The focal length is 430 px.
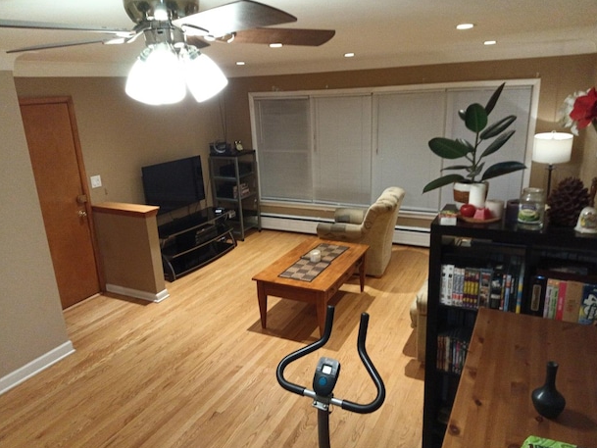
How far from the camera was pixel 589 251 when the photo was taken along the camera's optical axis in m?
1.83

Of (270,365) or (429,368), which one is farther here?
(270,365)

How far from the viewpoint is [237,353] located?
3.40m

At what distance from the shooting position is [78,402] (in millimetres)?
2899

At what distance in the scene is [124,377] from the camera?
314 cm

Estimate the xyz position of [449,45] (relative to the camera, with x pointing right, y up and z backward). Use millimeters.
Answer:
(1467, 1734, -4218)

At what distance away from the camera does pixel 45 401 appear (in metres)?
2.92

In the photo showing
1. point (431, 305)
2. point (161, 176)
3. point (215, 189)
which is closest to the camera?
point (431, 305)

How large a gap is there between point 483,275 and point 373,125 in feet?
12.1

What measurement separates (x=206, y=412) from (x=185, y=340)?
925 millimetres

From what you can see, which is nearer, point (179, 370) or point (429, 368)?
point (429, 368)

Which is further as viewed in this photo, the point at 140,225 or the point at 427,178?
the point at 427,178

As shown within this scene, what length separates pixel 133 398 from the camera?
2916mm

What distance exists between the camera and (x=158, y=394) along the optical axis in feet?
9.67

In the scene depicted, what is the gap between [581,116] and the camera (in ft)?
5.24

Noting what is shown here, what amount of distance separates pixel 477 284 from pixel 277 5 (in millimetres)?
1593

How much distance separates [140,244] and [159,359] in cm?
125

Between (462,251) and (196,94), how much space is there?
141 centimetres

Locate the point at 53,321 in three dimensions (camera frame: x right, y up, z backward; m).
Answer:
(-1.90, -0.75, -3.34)

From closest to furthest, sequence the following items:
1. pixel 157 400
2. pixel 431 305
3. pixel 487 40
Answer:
pixel 431 305 → pixel 157 400 → pixel 487 40

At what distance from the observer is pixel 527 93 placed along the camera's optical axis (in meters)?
4.53

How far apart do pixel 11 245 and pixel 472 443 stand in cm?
311

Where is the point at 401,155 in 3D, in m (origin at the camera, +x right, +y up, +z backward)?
(1.27, 0.84, -5.34)
